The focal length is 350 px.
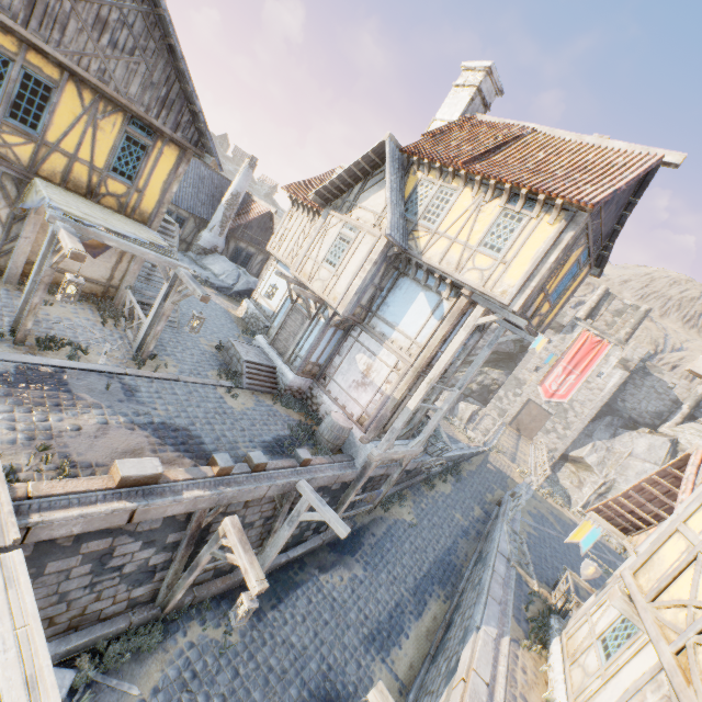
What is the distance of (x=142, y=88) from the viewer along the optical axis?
31.4 ft

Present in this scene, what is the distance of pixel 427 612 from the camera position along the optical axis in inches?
465

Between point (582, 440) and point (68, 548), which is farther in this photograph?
point (582, 440)

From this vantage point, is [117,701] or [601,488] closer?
[117,701]

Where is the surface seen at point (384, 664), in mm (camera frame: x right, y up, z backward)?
(936, -8762, -9820)

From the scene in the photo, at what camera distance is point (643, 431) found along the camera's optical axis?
37.0m

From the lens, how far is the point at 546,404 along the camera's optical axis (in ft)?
130

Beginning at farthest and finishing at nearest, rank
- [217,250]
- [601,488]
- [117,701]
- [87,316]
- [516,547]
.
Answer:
[601,488] → [217,250] → [516,547] → [87,316] → [117,701]

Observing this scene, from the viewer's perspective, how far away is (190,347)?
42.2 ft

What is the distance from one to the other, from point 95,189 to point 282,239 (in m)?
8.71

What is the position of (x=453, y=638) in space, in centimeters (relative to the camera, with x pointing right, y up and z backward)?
(284, -797, -972)

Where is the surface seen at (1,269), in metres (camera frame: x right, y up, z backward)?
(-9.94, 2.32, -9.98)

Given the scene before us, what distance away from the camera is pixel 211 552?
7.19 meters

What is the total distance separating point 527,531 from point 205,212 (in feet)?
84.4

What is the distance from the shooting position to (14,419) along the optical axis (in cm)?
639

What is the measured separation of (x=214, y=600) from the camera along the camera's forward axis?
29.3 feet

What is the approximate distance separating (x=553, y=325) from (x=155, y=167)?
4114 centimetres

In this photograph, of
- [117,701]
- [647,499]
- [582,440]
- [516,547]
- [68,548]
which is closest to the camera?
[68,548]

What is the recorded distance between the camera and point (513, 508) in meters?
15.9

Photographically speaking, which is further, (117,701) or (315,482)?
(315,482)

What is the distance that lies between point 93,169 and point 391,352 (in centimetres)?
1044

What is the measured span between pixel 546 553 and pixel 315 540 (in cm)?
1011

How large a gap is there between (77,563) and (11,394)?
346cm
